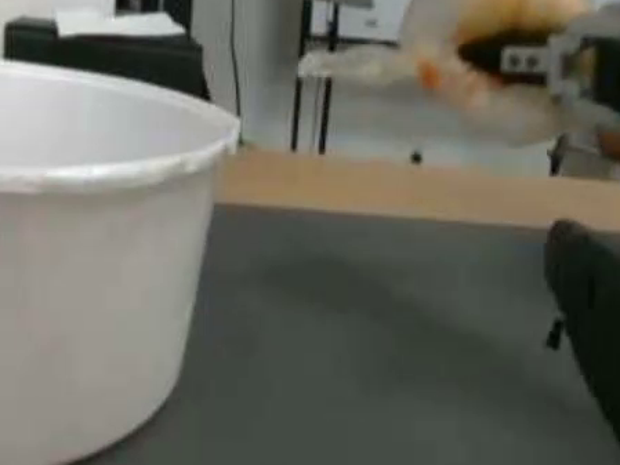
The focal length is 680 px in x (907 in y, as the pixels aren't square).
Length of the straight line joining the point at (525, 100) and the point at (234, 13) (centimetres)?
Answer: ~258.5 cm
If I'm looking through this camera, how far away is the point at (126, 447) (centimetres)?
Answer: ~26.6 cm
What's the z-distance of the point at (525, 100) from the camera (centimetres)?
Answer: ~41.9 cm
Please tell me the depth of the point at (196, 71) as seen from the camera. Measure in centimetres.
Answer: ~67.0 cm
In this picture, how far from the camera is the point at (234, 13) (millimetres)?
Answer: ~2877 mm
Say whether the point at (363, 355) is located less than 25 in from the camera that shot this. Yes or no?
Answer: Yes
